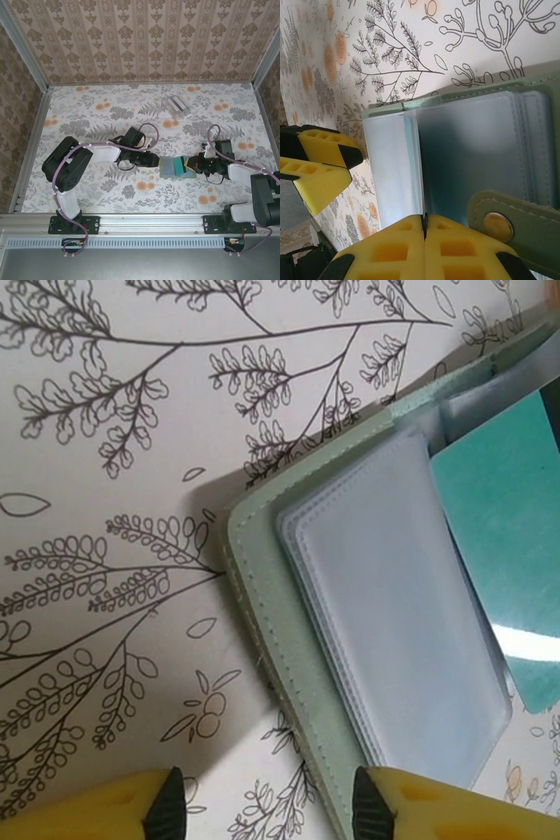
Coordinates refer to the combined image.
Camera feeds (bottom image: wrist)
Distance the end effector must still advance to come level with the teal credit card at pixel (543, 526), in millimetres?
Around 65 mm forward.
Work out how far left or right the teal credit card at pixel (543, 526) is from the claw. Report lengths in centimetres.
Roughly 7.3 cm to the right.
